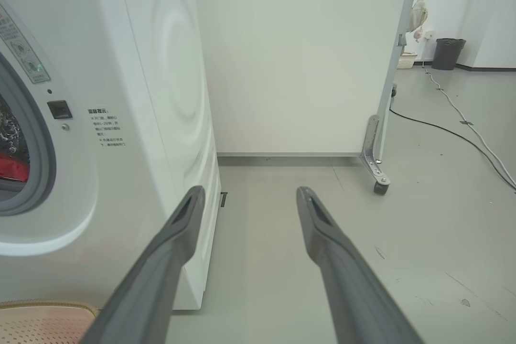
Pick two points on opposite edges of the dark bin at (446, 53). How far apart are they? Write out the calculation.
Actual size ~ 23.6 cm
Edge pixels: (435, 51), (458, 56)
Size in pixels = sqrt((458 - 435)**2 + (56 - 51)**2) = 24 px
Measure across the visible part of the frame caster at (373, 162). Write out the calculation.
Actual size ~ 25.4 cm
Edge pixels: (367, 125), (379, 194)
Size in pixels = sqrt((379 - 367)**2 + (194 - 125)**2) = 70 px
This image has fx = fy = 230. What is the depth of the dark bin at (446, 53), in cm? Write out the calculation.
Depth = focal length * actual size / size in pixels = 230 * 23.6 / 24 = 226.2 cm
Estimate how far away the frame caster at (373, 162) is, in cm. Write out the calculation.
Depth = focal length * actual size / size in pixels = 230 * 25.4 / 70 = 83.5 cm
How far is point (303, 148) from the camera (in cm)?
91.8
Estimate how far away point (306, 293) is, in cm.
53.0
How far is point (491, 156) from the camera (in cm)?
96.2
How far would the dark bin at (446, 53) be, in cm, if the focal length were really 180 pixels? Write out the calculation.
Depth = focal length * actual size / size in pixels = 180 * 23.6 / 24 = 177.0 cm
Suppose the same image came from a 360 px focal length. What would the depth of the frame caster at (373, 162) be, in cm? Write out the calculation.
Depth = focal length * actual size / size in pixels = 360 * 25.4 / 70 = 130.6 cm
